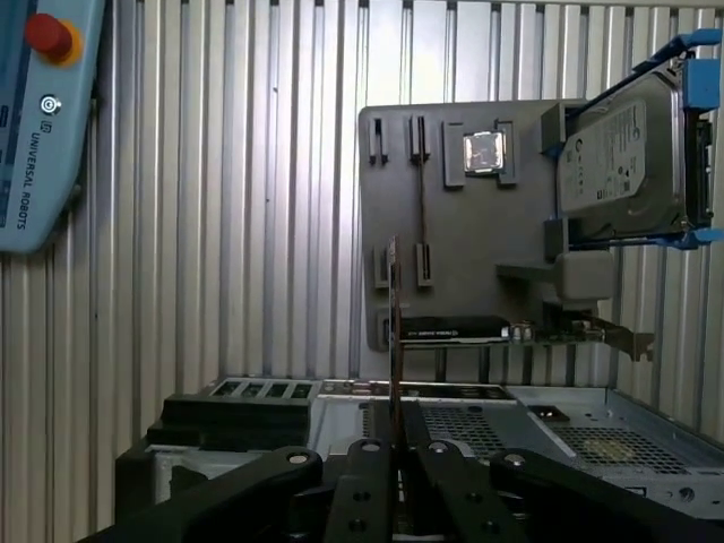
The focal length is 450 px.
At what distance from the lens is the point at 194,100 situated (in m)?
0.392

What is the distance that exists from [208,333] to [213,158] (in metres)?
0.155

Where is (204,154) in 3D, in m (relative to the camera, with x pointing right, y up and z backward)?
(-0.140, 0.108, -0.394)

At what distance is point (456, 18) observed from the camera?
39.2 cm

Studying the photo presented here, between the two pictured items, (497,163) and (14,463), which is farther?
(14,463)

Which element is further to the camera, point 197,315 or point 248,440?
point 197,315

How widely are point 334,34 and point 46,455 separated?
462 millimetres

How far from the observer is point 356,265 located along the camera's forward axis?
397 mm

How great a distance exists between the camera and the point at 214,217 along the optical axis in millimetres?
396

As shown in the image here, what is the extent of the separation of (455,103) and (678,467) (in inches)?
12.31

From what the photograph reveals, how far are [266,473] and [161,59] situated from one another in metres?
0.409

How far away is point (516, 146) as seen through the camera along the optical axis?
37.9 cm

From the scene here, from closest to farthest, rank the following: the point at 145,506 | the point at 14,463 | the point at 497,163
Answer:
the point at 145,506, the point at 497,163, the point at 14,463

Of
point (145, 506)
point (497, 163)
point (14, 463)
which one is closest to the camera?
point (145, 506)

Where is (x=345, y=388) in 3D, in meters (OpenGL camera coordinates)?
(-0.014, -0.094, -0.372)

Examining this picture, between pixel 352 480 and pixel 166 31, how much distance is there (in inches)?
16.88

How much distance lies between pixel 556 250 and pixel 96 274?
1.321 ft

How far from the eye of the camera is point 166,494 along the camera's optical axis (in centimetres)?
23.9

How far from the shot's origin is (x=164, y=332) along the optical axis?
1.311 ft

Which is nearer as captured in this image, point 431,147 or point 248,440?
point 248,440

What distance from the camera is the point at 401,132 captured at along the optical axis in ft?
1.268

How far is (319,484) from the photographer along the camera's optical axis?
0.352 feet

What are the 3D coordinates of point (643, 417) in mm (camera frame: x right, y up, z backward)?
(217, -110, -342)
